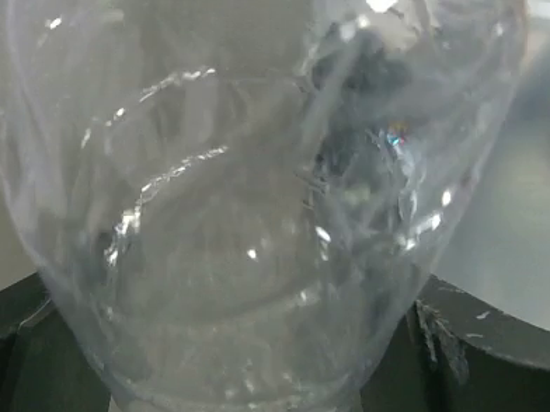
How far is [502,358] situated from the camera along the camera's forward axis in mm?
69

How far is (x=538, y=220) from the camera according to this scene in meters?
0.630

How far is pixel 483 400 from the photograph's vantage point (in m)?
0.074

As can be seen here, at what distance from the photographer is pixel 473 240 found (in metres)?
0.603

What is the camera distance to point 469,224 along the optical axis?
0.611m

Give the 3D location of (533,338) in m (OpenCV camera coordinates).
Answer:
(0.036, 0.018, 0.080)

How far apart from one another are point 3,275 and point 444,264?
43.1 cm

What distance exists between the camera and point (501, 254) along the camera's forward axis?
600 millimetres

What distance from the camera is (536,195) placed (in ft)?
2.127

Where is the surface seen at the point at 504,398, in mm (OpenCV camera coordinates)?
(27, 23, 69)

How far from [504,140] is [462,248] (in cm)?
17.2

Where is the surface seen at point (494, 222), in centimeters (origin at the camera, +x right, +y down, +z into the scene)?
(23.8, 1.7, 61.9)

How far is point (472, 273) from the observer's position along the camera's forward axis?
0.582m

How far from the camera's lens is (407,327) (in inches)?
3.89

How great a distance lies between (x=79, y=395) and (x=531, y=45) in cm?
83.0
